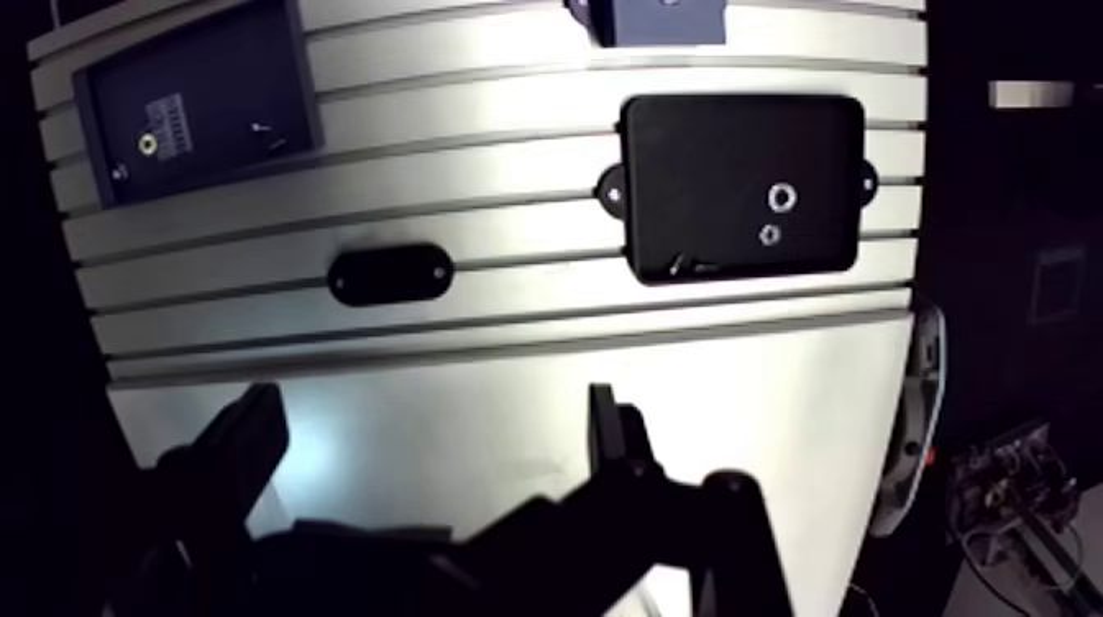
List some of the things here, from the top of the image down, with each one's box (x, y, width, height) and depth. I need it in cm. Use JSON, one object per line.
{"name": "black plastic tray", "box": [74, 0, 246, 208], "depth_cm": 42.6}
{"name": "silver metal nut", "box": [138, 133, 21, 25], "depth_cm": 43.4}
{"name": "silver metal nut", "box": [767, 182, 32, 31], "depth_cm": 48.2}
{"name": "black oval plastic part", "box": [327, 243, 128, 64], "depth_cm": 48.6}

